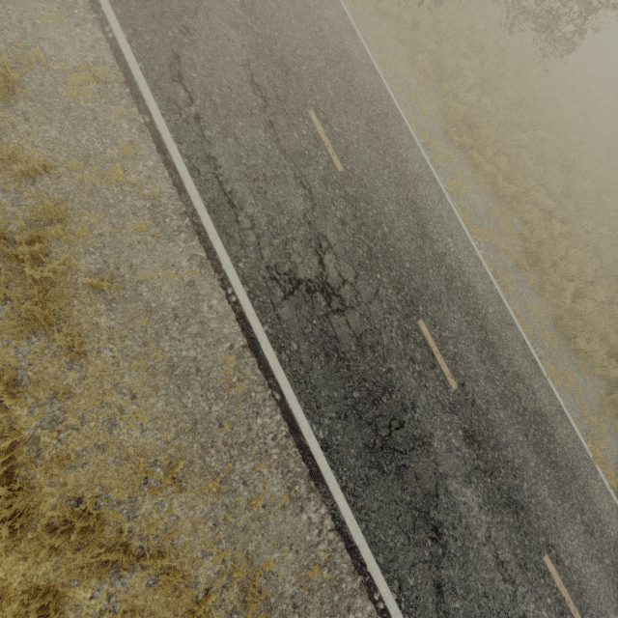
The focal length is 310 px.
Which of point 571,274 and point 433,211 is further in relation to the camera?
point 571,274

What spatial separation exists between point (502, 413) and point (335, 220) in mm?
6209

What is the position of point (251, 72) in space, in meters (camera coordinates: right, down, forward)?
(-1.35, -5.56, 7.28)

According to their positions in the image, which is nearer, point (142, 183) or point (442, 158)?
point (142, 183)

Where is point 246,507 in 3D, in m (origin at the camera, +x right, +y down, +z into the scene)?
(-1.00, 3.18, 4.95)

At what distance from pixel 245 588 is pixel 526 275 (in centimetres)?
1124

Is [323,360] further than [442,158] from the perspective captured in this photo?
No

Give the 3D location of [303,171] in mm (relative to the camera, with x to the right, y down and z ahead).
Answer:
(-122, -3159, 7094)

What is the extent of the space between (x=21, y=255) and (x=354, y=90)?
29.1ft

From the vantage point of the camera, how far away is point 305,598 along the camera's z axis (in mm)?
4934

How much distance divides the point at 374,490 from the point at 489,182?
1084cm

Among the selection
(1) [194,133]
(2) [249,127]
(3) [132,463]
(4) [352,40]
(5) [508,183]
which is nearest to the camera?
(3) [132,463]

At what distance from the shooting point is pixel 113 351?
4789mm

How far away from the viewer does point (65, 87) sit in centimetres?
562

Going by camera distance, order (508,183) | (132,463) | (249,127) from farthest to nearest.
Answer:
(508,183) > (249,127) > (132,463)

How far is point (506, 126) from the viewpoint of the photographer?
12.2 meters

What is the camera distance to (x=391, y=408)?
6309mm

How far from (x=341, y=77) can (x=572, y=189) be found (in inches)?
443

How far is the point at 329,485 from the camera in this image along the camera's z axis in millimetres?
5445

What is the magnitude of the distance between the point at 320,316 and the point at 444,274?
13.2 feet

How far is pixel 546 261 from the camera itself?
10.1 metres

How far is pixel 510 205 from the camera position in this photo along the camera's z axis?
36.9 ft

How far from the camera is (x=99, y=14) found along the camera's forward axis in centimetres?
623
